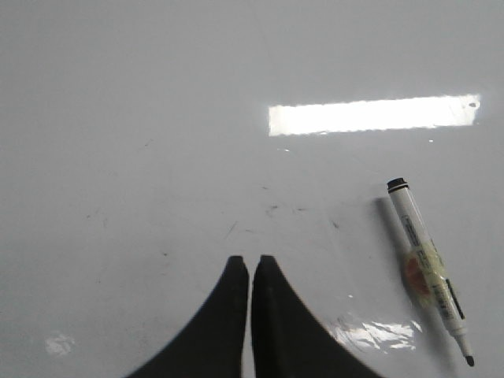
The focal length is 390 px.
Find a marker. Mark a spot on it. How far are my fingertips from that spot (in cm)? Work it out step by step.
Where the fingertips would meet: pixel (251, 283), depth ≈ 11.6 cm
Marker: pixel (433, 269), depth ≈ 27.8 cm
Forward = object depth - fingertip depth = 27.8 - 11.6 = 16.2 cm
Right of the fingertips ≈ 12.9 cm
Down from the fingertips ≈ 3.5 cm
Total distance = sqrt(forward^2 + right^2 + down^2) = sqrt(16.2^2 + 12.9^2 + 3.5^2) = 21.0 cm
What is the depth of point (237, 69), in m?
0.350
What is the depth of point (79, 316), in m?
0.283
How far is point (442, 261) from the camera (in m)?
0.297
